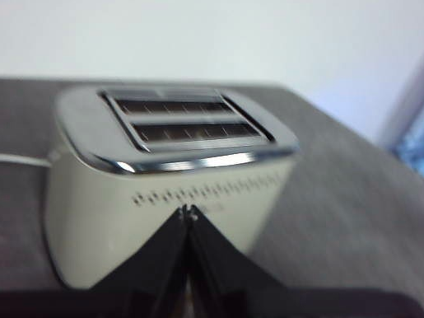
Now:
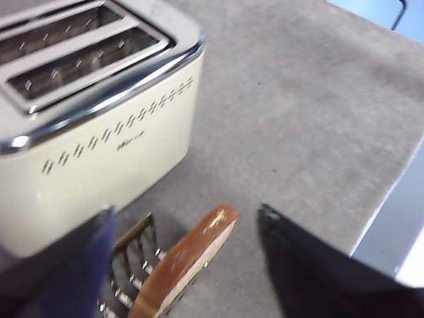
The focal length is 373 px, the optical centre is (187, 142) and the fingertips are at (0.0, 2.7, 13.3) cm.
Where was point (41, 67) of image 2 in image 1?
[158, 126]
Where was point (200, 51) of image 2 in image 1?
[293, 157]
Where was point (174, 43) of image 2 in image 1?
[273, 141]
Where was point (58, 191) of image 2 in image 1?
[134, 225]
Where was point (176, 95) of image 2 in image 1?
[260, 186]
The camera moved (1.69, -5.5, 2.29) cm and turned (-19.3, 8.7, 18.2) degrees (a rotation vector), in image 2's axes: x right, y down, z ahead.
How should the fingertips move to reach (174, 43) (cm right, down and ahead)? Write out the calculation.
Match in image 1: (273, 141)
Lens distortion: small
Without the rotation = (273, 141) rotated by (19.3, -8.7, -18.2) degrees = (194, -6)
Parallax in y = -6 − 43 = -49 px
Pixels from centre = -6 − 142 = -148 px
Depth = (focal length × move down − pixels from centre × move ahead) / parallax = (373 × (-5.5) − (-148) × 2.29) / (-49) = (-2051.5 − (-338.92)) / (-49) = -1712.58 / (-49) = 35.0 cm
Right of the camera = (x − centre x) × depth / focal length = (174 − 187) × 35.0 / 373 = -1.2 cm
Down from the camera = (y − centre y) × depth / focal length = (43 − 142) × 35.0 / 373 = -9.3 cm
Offset = (right, down, depth) − fingertips = (-1.2, -9.3, 35.0) − (0.0, 2.7, 13.3) = (-1.2, -12.0, 21.7) cm
Would the fingertips close on that exact spot? no
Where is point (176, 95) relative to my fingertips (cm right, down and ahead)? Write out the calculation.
Match in image 1: (260, 186)
Lens distortion: small
Without the rotation = (260, 186) rotated by (19.3, -8.7, -18.2) degrees = (194, 45)
Parallax in y = 45 − 95 = -50 px
Pixels from centre = 45 − 142 = -97 px
Depth = (focal length × move down − pixels from centre × move ahead) / parallax = (373 × (-5.5) − (-97) × 2.29) / (-50) = (-2051.5 − (-222.13)) / (-50) = -1829.37 / (-50) = 36.6 cm
Right of the camera = (x − centre x) × depth / focal length = (176 − 187) × 36.6 / 373 = -1.1 cm
Down from the camera = (y − centre y) × depth / focal length = (95 − 142) × 36.6 / 373 = -4.6 cm
Offset = (right, down, depth) − fingertips = (-1.1, -4.6, 36.6) − (0.0, 2.7, 13.3) = (-1.1, -7.3, 23.3) cm
Would the fingertips close on that exact spot? no
